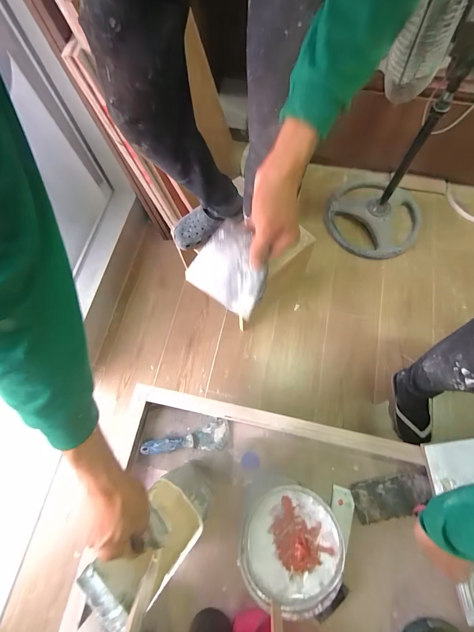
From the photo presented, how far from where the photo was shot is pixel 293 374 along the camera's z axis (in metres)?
1.08

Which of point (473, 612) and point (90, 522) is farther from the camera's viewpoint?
point (90, 522)

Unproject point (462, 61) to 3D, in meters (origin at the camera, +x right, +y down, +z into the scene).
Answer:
(0.557, -0.627, 0.722)

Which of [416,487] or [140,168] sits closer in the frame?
[416,487]

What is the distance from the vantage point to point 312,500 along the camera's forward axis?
0.47 m

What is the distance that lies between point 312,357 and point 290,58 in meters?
0.89

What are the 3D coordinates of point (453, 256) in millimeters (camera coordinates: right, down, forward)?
(891, -246, 1207)

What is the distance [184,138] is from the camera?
23.67 inches

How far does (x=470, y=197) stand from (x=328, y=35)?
142.6 centimetres

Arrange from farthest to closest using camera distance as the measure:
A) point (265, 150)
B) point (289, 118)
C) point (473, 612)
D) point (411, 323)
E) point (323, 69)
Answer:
1. point (411, 323)
2. point (473, 612)
3. point (265, 150)
4. point (289, 118)
5. point (323, 69)

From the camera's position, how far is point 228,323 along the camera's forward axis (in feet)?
3.79

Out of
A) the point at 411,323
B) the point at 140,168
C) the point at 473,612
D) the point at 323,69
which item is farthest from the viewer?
the point at 411,323

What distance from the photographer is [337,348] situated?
1.11 m

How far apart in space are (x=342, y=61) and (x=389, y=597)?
0.92 meters

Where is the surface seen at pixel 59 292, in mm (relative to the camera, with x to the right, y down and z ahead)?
(-150, -20, 248)

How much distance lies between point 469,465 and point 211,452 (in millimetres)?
543

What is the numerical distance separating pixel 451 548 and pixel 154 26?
818 mm

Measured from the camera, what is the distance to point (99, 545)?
32.0 centimetres

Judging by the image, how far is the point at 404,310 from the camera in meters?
1.15

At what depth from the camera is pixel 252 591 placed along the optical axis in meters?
0.45

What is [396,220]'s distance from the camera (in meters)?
1.25

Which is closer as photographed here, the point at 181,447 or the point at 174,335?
the point at 181,447

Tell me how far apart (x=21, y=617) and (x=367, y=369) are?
1.31m
